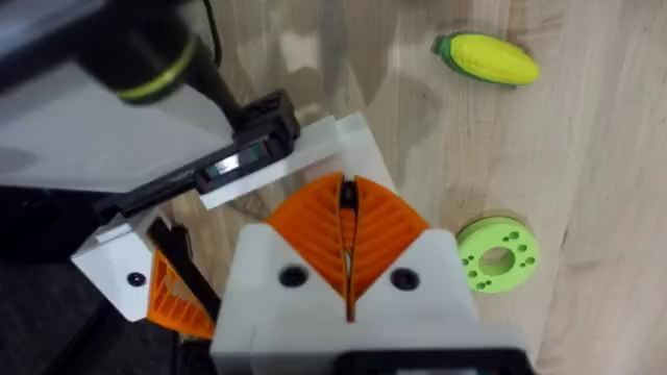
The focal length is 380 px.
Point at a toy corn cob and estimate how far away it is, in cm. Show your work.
Pixel: (487, 57)
Edges: (479, 79), (493, 37)
Size in pixels = sqrt((493 - 479)**2 + (79 - 37)**2) = 44 px
True size ~ 3.4 cm
Distance = focal length * true size / size in pixels = 380 * 3.4 / 44 = 29.4 cm
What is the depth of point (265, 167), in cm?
17.5
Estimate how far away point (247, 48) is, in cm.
33.4
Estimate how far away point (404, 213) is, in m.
0.17
